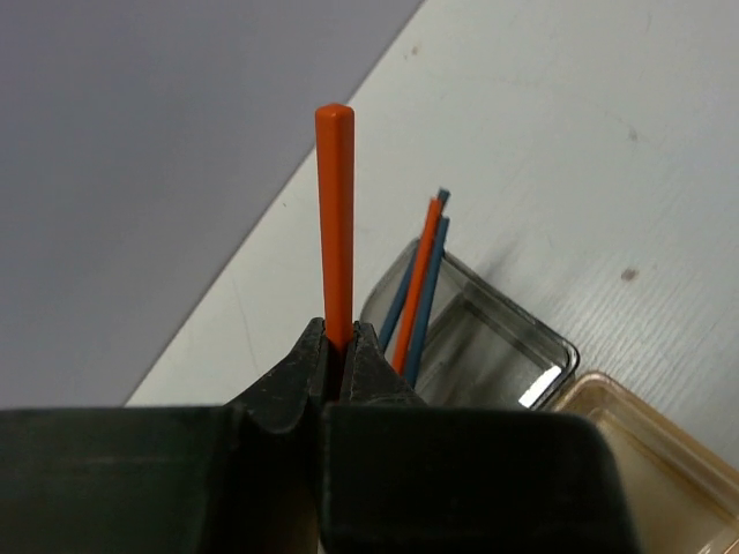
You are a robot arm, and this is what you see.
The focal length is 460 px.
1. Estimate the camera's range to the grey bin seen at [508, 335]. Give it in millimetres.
about 220 millimetres
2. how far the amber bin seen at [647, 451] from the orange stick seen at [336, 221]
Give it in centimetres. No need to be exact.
about 17 centimetres
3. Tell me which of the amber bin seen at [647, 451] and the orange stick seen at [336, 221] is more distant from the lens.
the amber bin
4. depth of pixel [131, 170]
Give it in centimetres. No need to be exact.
about 25 centimetres
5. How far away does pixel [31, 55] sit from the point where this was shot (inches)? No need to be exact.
about 8 inches
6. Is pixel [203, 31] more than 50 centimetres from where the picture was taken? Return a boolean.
false
